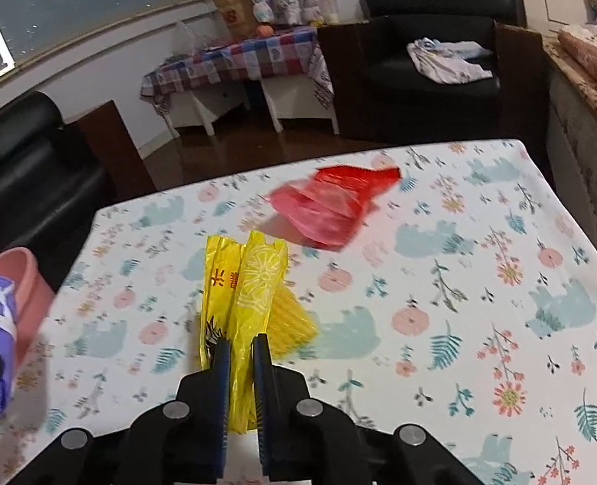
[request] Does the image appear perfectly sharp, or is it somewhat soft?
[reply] It is somewhat soft.
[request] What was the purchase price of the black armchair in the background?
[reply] The photo cannot show that.
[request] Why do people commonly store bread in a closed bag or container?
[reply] A closed bag or container slows the bread from drying out.
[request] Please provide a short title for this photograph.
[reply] Gripper Above a Patterned Tablecloth
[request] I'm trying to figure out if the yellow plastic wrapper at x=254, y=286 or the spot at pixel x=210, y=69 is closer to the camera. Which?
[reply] The yellow plastic wrapper at x=254, y=286 is closer.
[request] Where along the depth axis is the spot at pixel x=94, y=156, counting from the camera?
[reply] It's 1.06 meters away.
